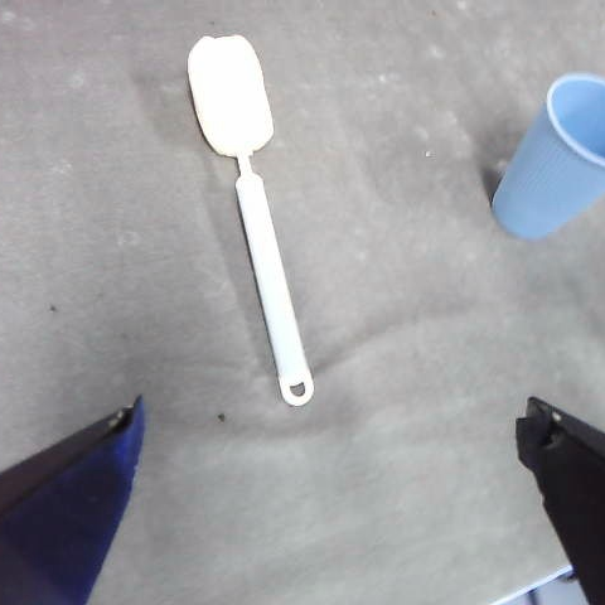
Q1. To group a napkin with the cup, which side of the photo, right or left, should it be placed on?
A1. right

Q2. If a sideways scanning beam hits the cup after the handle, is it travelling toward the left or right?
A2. right

